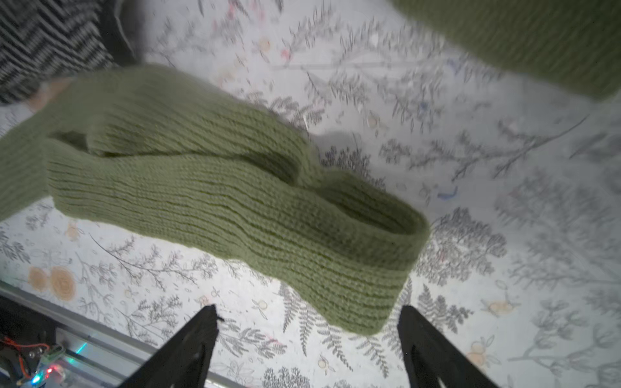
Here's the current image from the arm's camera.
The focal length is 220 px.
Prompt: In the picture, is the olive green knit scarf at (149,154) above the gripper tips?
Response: Yes.

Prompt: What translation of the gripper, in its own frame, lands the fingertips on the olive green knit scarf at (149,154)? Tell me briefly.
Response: Looks like 14.9 centimeters left, 2.8 centimeters up and 13.2 centimeters forward.

